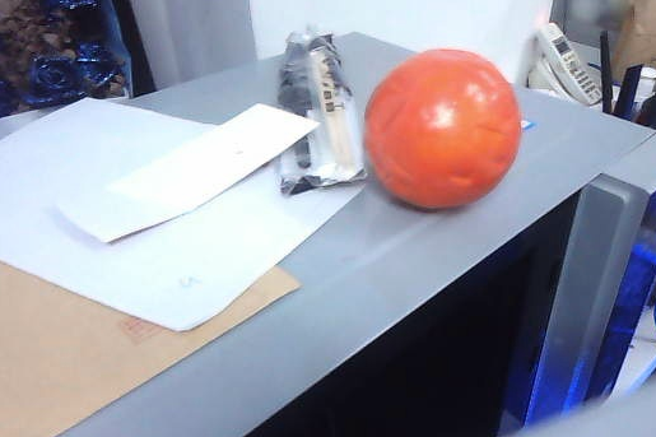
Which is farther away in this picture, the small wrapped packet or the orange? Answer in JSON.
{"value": "small wrapped packet"}

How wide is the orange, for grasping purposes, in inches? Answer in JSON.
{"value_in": 2.9}

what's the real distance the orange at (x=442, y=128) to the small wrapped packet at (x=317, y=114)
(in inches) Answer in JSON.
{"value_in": 5.2}

